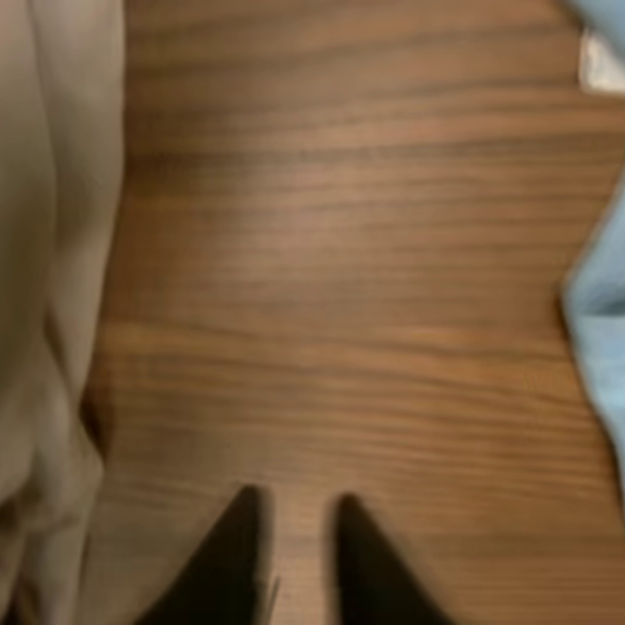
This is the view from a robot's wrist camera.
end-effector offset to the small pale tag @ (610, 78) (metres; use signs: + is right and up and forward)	(0.104, 0.061, 0.133)
